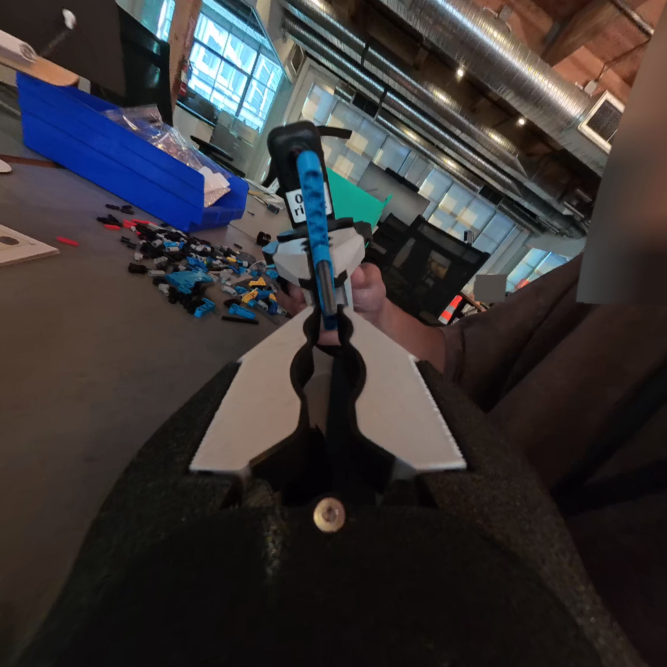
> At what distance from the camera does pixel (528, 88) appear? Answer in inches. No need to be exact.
It's 111 in away.
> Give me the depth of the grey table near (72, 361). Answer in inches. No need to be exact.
Looks like 8 in.
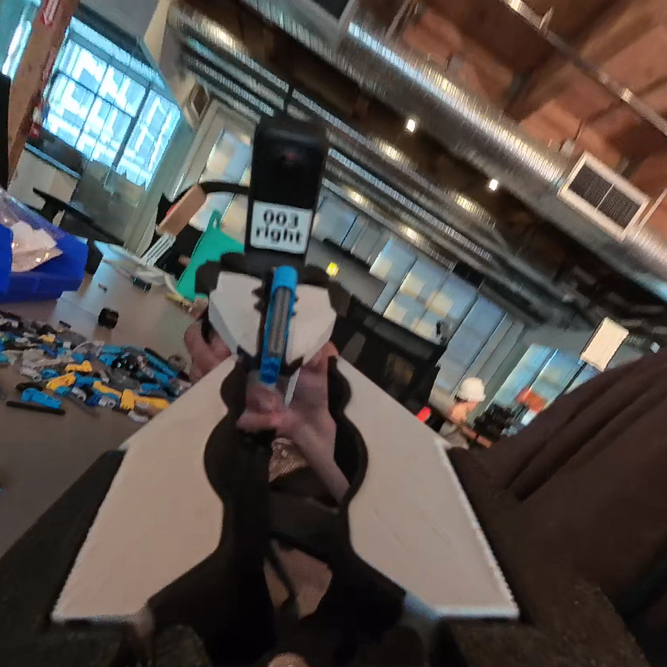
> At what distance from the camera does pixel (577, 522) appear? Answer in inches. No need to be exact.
It's 11 in away.
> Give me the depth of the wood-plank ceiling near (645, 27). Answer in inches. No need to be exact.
Looks like 114 in.
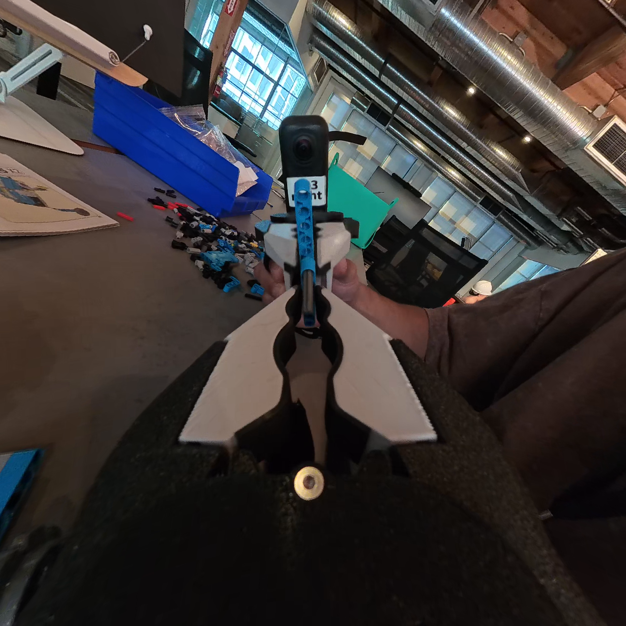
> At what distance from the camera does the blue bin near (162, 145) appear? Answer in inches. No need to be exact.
It's 18 in away.
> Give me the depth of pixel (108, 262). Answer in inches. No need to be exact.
Looks like 10 in.
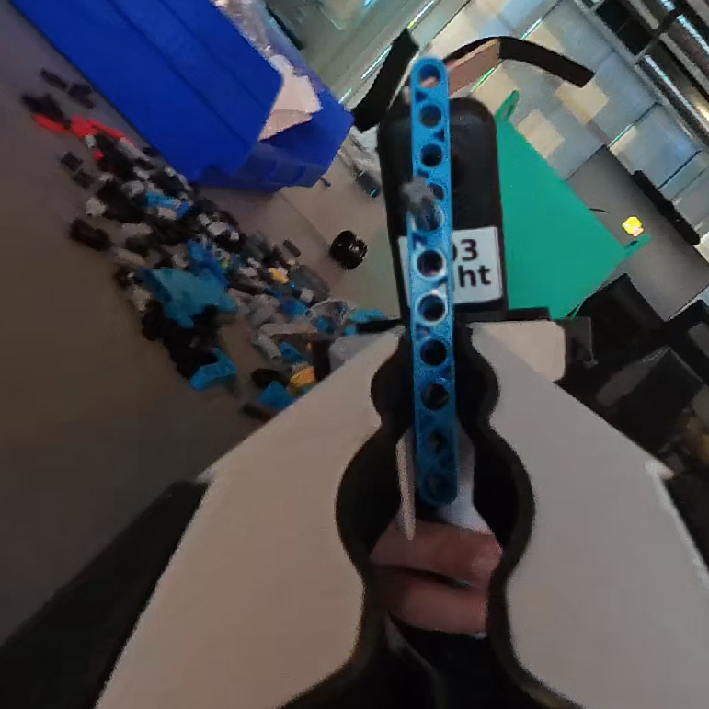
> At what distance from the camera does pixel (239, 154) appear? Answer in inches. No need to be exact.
It's 21 in away.
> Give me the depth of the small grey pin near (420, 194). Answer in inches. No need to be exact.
Looks like 5 in.
